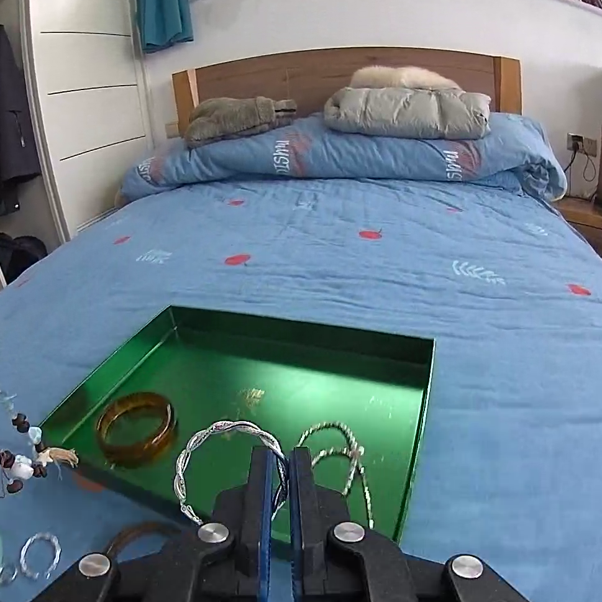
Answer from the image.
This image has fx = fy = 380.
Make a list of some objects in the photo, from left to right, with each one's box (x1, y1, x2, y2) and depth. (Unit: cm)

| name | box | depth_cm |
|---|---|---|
| green metal tray | [42, 307, 434, 540] | 35.9 |
| dark brown bangle | [96, 392, 176, 468] | 28.8 |
| dark brown bangle | [103, 521, 182, 562] | 23.3 |
| gray folded blanket | [184, 96, 296, 148] | 114.3 |
| gray folded blanket | [324, 87, 491, 140] | 96.1 |

